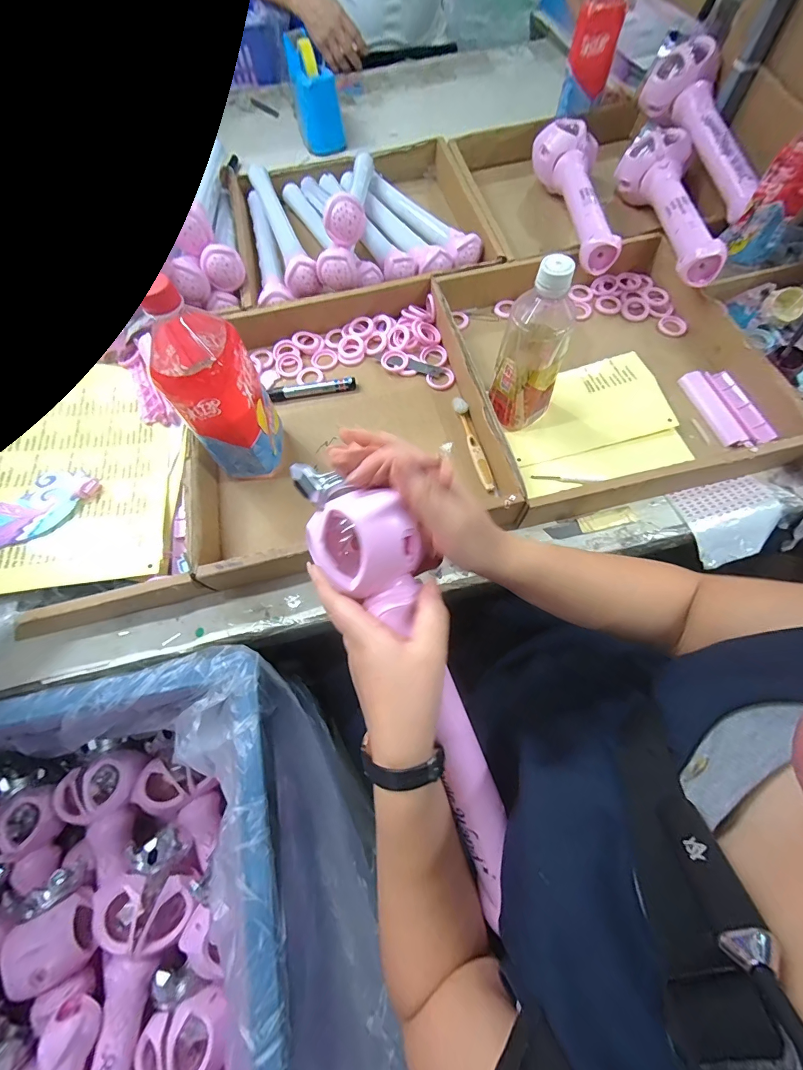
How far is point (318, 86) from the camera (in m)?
0.712
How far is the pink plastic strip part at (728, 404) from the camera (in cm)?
49.4
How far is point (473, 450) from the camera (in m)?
0.481
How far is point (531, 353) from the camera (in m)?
0.397
